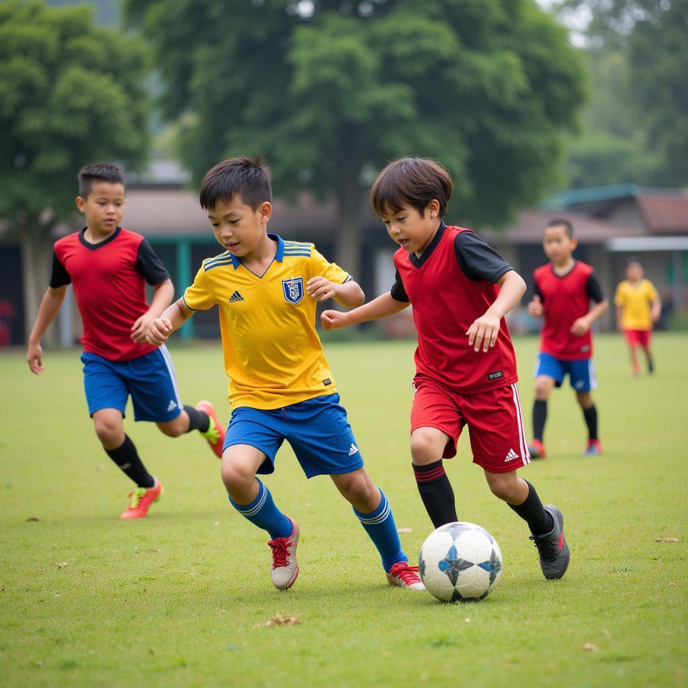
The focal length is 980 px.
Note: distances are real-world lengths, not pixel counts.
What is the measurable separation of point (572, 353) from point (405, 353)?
17.6 meters

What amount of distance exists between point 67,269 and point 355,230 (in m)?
30.1

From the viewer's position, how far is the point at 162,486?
302 inches

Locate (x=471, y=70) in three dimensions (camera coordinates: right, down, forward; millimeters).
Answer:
(4337, -9326, 33406)

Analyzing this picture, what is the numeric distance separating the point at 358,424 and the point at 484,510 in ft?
17.1

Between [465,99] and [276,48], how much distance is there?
23.2 feet

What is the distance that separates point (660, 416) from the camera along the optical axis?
11445mm

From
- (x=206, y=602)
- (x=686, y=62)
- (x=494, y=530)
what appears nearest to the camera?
(x=206, y=602)

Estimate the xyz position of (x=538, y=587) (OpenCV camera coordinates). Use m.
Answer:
(0.87, 1.09, 4.38)

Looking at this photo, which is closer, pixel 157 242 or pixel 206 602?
pixel 206 602

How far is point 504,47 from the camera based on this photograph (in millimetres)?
35000

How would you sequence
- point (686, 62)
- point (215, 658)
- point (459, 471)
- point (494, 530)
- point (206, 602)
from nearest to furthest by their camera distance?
point (215, 658)
point (206, 602)
point (494, 530)
point (459, 471)
point (686, 62)

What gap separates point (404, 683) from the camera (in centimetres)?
312

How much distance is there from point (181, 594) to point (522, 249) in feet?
128

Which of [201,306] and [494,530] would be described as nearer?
[201,306]

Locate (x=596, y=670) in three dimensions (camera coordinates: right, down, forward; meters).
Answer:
(0.82, 1.05, 3.17)

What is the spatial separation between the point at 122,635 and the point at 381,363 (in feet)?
60.5

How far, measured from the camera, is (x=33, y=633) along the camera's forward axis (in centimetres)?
391

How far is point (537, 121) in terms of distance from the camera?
35.7 meters

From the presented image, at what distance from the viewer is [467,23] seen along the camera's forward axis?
112 ft

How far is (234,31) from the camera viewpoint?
110ft

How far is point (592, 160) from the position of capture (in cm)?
6694
